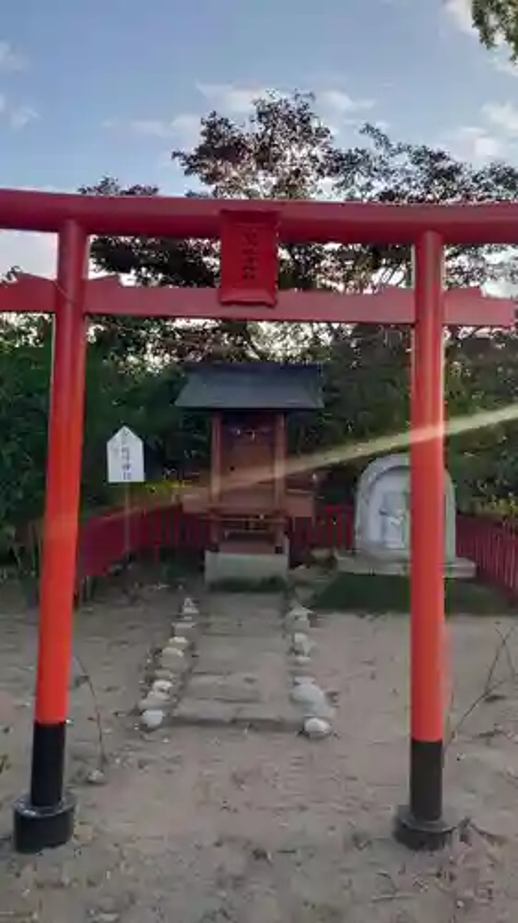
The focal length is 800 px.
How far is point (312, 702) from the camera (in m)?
5.602
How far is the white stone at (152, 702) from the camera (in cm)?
549.6
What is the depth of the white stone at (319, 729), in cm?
503.9
